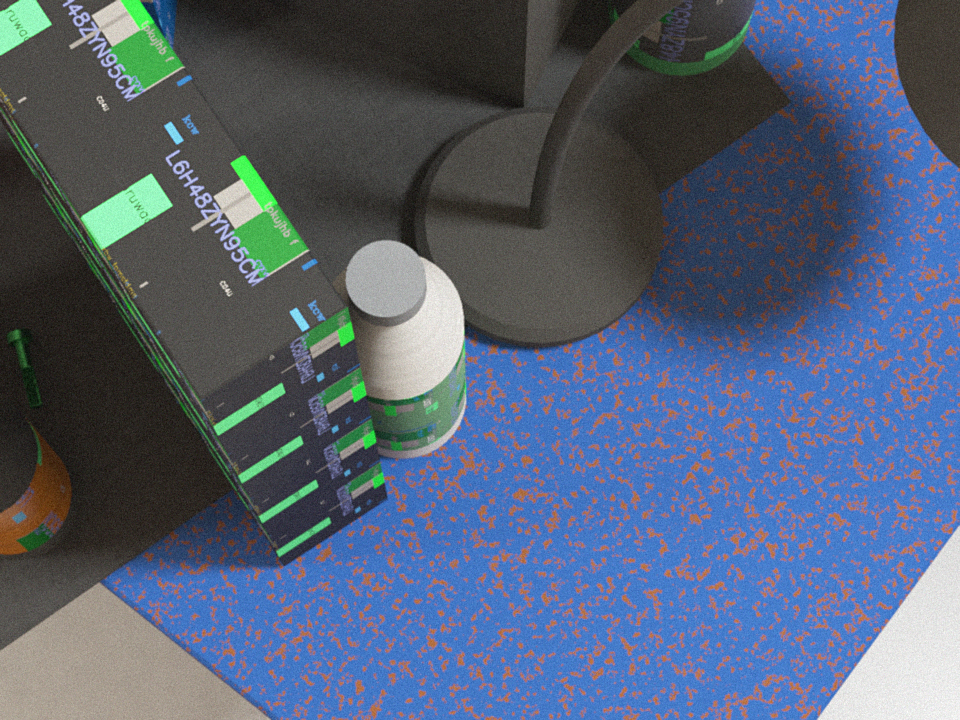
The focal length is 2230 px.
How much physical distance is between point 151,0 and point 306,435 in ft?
0.881

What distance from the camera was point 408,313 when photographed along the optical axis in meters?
0.831

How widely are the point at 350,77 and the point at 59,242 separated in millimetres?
155

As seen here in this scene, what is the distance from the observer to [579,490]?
3.259 ft

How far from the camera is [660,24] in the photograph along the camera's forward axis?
994 mm

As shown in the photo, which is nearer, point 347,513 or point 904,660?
point 347,513

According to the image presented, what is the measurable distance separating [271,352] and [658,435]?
33.7 cm

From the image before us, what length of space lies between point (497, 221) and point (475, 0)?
110 mm

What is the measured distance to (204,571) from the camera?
984 mm

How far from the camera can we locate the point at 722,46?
102.2cm

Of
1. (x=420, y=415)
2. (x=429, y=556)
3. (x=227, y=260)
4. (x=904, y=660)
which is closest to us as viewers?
(x=227, y=260)

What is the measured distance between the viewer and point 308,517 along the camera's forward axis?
0.926m

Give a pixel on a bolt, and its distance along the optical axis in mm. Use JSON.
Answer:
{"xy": [26, 364], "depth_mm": 998}

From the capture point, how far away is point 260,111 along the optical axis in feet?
3.409

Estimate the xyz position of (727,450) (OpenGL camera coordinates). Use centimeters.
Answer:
(11.1, -4.1, -99.8)

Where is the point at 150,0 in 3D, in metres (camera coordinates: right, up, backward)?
(-0.146, 0.159, -0.984)

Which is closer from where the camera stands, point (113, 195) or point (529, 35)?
point (113, 195)

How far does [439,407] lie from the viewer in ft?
3.053
